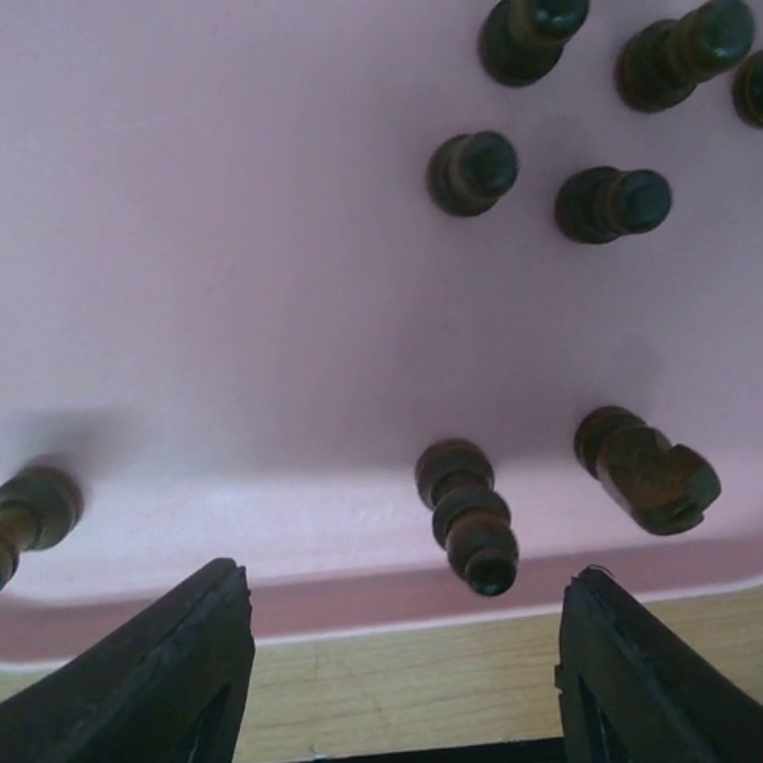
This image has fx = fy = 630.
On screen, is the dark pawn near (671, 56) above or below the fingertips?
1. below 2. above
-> 2. above
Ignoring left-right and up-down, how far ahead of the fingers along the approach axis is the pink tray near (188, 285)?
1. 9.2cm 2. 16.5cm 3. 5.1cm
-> 3. 5.1cm
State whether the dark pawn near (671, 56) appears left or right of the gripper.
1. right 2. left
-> 1. right
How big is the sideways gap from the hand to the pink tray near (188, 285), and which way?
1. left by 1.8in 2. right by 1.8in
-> 1. left by 1.8in
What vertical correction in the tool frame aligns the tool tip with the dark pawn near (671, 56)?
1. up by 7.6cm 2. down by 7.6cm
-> 1. up by 7.6cm
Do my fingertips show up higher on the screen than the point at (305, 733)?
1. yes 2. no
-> 1. yes
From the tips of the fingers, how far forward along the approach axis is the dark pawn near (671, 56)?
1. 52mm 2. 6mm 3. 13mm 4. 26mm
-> 1. 52mm
